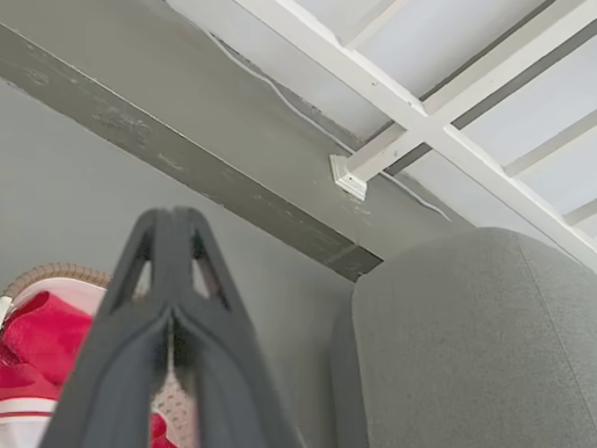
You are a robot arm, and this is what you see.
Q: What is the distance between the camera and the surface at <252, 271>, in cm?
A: 84.0
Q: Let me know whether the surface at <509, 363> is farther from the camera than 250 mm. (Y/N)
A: Y
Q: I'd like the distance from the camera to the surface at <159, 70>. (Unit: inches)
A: 32.1
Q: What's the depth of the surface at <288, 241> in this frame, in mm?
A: 939
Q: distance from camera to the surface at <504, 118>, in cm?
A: 121.8
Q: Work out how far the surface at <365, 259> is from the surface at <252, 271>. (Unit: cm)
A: 22.6
